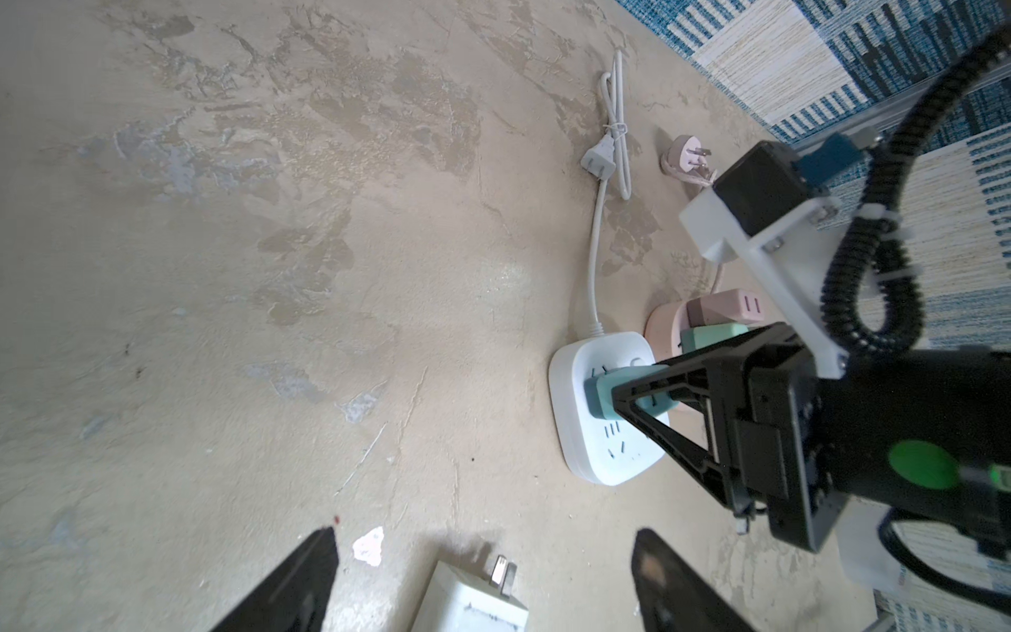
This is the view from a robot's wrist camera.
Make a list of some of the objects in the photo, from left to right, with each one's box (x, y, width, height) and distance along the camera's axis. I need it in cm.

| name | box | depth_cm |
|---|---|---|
| white power strip | [549, 332, 115, 154] | 24.7 |
| white power plug | [580, 133, 36, 47] | 34.0 |
| pink plug adapter | [686, 289, 79, 38] | 29.8 |

